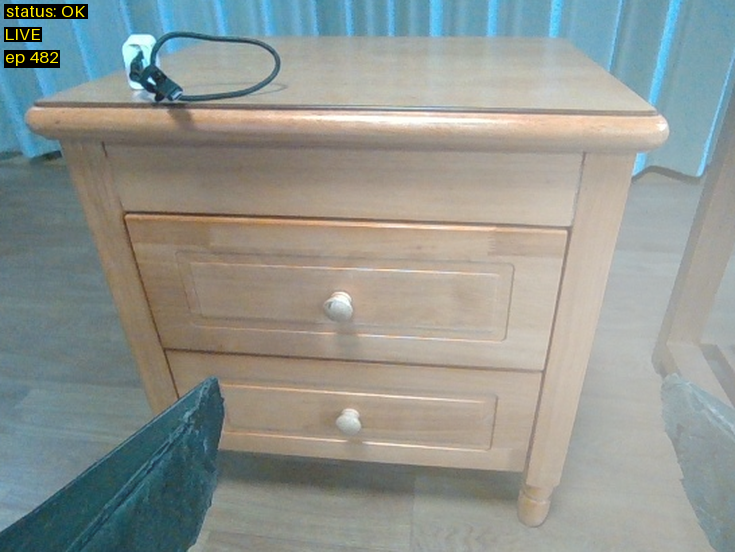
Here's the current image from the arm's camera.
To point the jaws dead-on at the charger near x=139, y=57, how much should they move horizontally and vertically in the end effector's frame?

Correction is 19.9 cm to the left and 0.8 cm up.

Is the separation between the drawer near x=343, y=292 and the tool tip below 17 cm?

Nope

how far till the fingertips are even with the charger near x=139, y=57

35.4 cm in the pointing direction.

